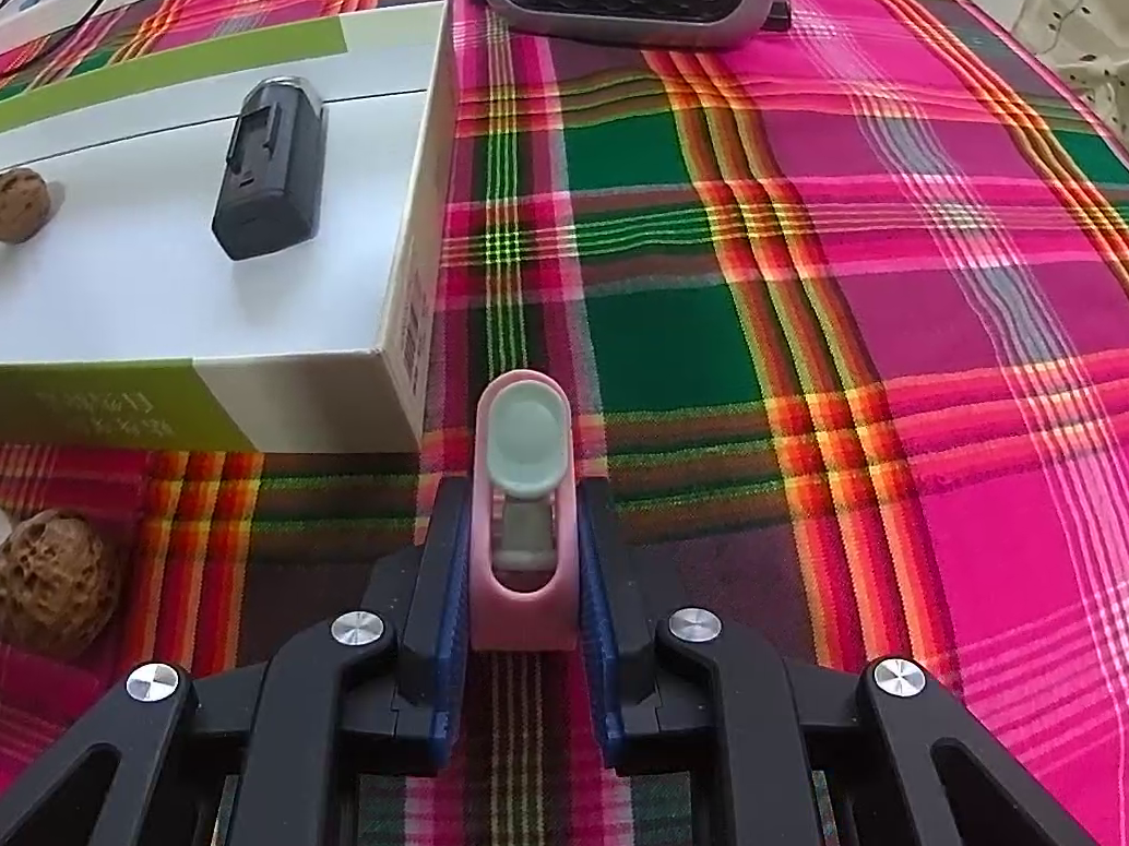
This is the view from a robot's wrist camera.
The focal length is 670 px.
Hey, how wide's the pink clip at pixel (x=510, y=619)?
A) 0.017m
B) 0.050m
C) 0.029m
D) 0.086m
A) 0.017m
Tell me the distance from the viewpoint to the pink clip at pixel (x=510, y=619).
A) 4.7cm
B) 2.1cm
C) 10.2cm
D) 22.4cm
C) 10.2cm
